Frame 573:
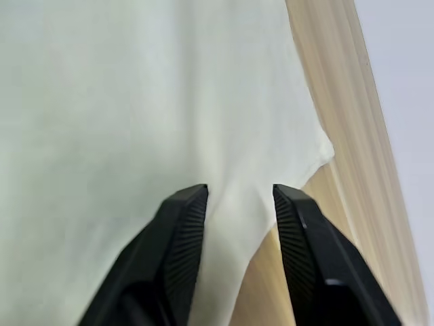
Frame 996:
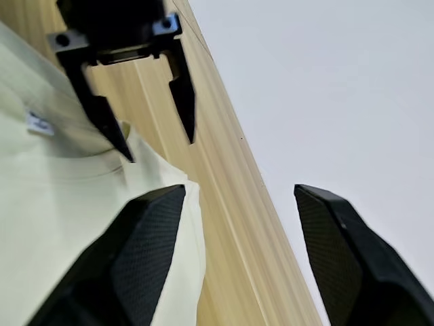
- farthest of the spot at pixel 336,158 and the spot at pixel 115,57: The spot at pixel 336,158.
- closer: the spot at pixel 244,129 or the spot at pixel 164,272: The spot at pixel 164,272.
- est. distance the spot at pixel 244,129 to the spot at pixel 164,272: 608 millimeters.
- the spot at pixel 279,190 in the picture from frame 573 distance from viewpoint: 85 millimeters.
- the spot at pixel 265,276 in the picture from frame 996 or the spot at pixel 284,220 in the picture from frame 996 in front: The spot at pixel 265,276 in the picture from frame 996.
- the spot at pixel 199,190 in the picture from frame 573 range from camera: 82 millimeters.
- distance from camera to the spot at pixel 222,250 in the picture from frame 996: 331 millimeters.
